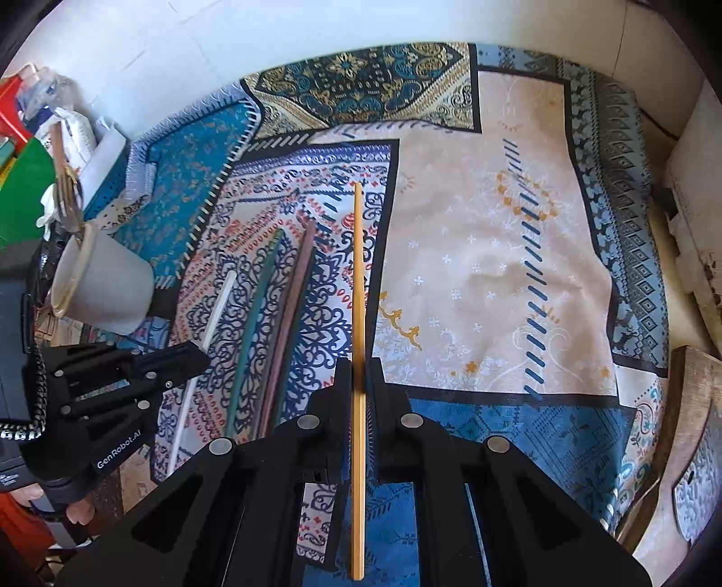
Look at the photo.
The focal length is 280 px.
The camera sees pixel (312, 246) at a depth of 0.19 metres.
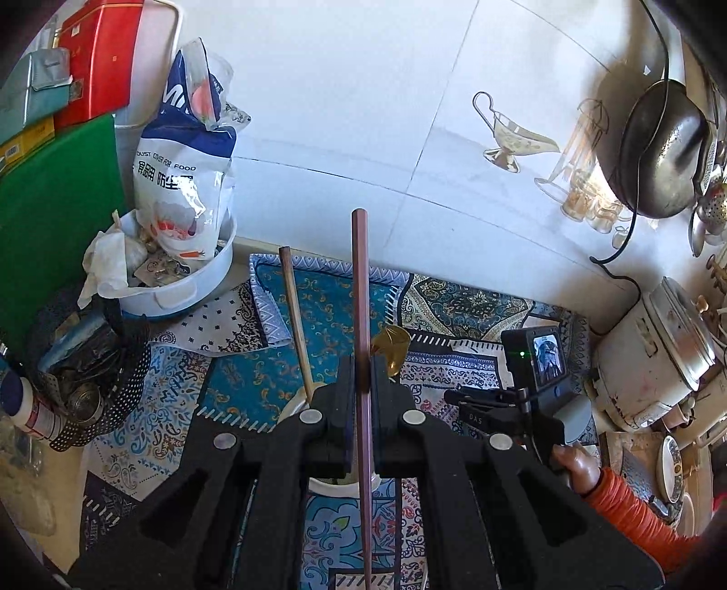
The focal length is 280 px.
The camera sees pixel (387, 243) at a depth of 0.39 metres.
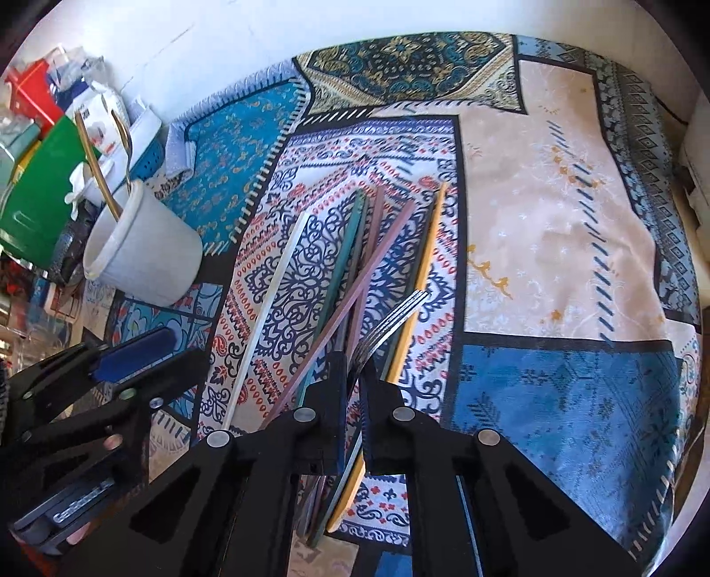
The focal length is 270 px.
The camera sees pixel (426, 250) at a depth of 0.16 metres.
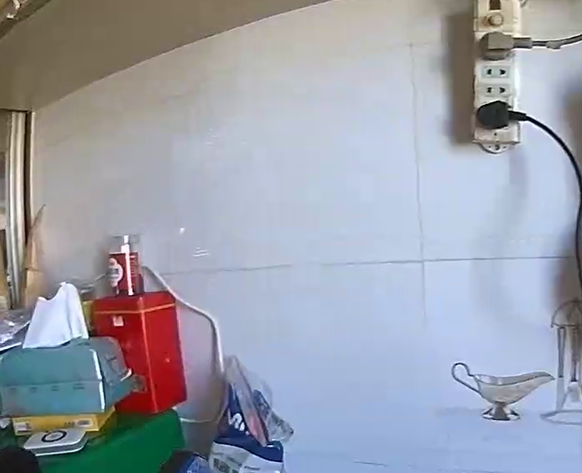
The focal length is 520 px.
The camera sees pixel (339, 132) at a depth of 0.71 metres.
